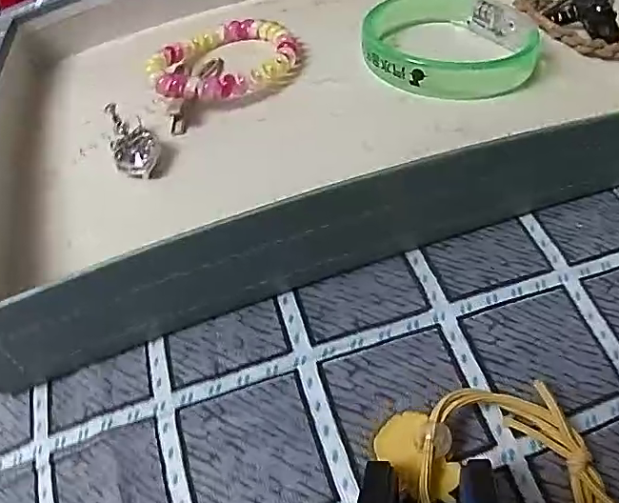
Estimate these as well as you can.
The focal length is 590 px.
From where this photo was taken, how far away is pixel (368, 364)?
14.9 cm
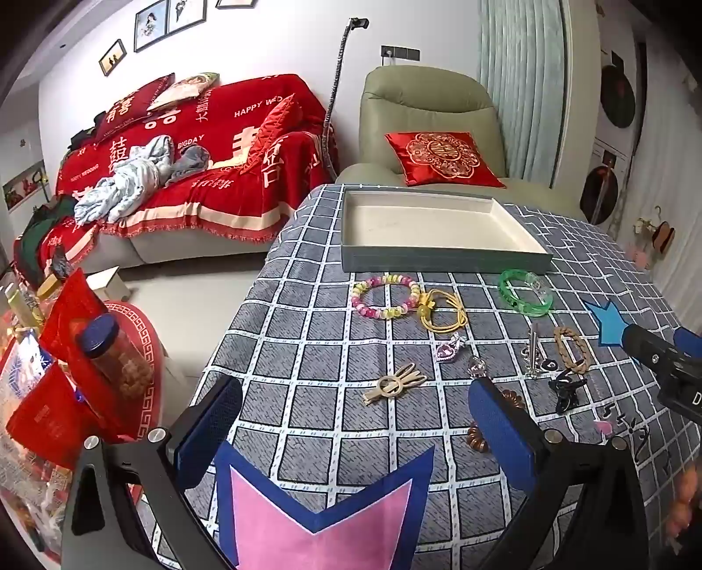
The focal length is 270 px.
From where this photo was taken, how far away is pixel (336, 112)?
142.8 cm
